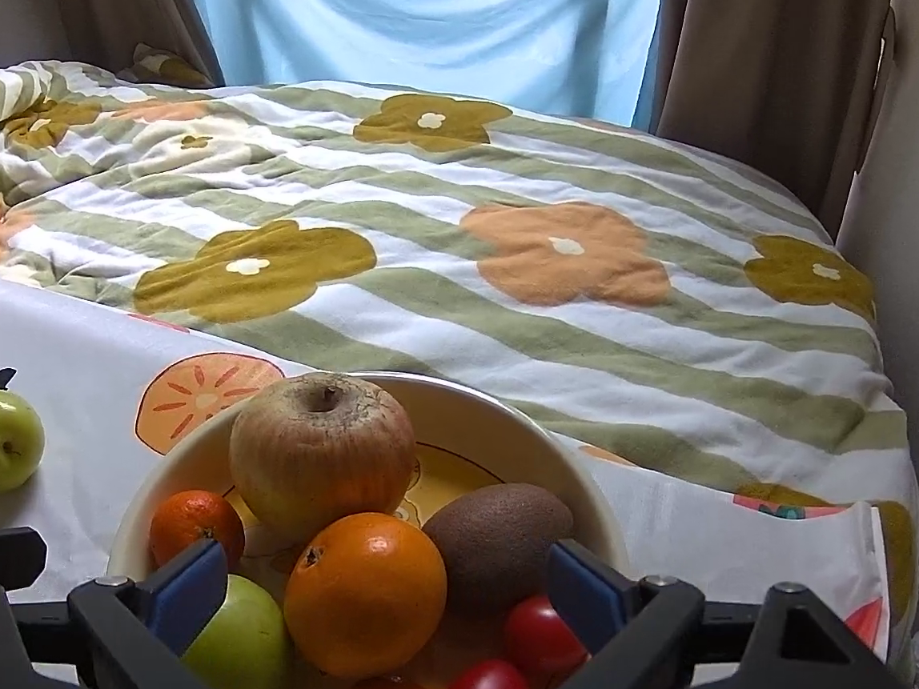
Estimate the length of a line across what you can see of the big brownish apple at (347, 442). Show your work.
Physical size ~ 7.3 cm
Endpoints: (231, 479), (412, 423)
Size in pixels = sqrt((412 - 231)**2 + (479 - 423)**2) = 189 px
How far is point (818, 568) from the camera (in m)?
0.218
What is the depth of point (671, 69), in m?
1.056
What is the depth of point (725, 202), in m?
0.838
